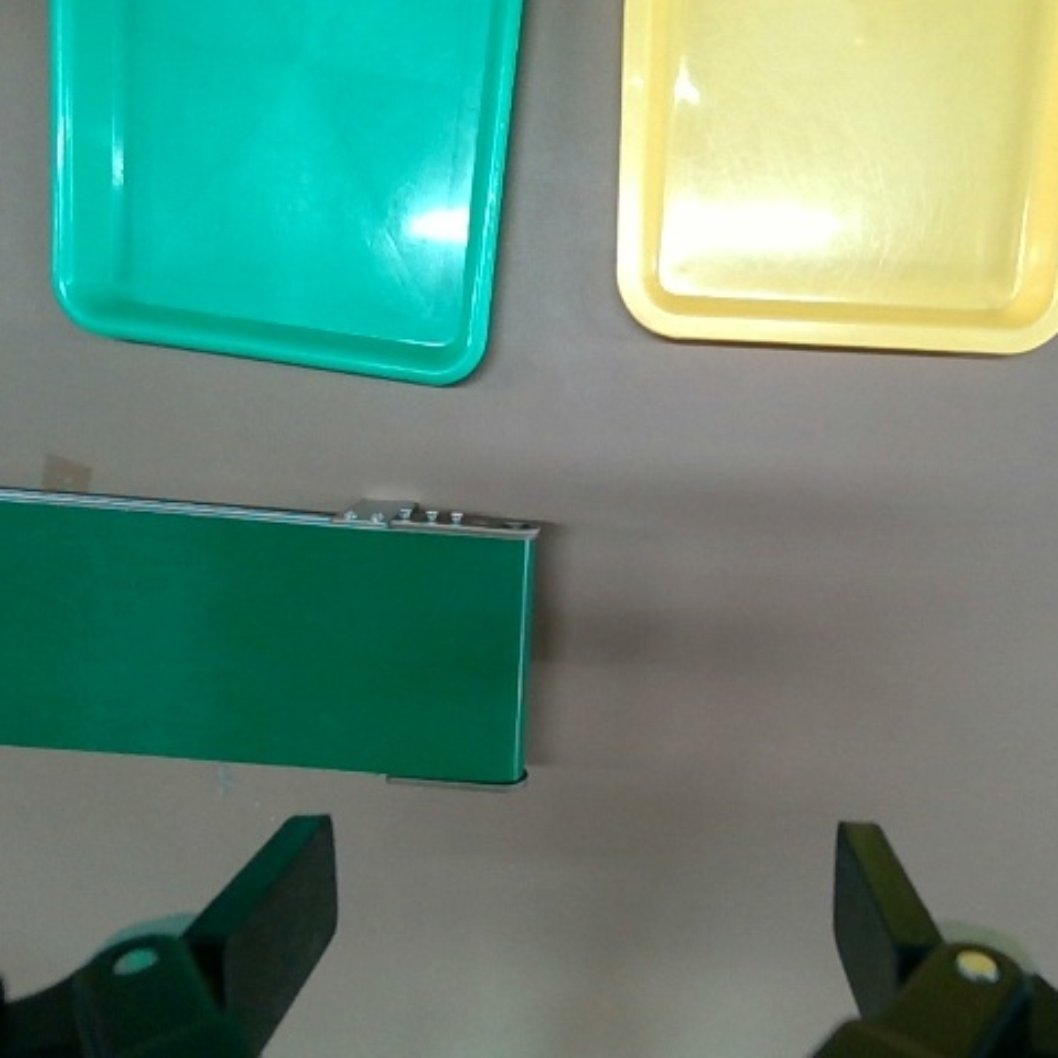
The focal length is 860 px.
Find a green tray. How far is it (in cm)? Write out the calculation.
Pixel: (278, 166)
Endpoints: (54, 192), (501, 192)
Span in the image = 501 - 54 = 447 px
Actual span ≈ 25.3 cm
Depth = focal length · actual span / span in the image = 860 · 25.3 / 447 = 48.7 cm
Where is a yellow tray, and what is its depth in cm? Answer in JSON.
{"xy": [860, 175], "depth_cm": 49.6}
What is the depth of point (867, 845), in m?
0.14
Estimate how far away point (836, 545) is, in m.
0.55
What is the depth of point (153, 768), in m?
0.58
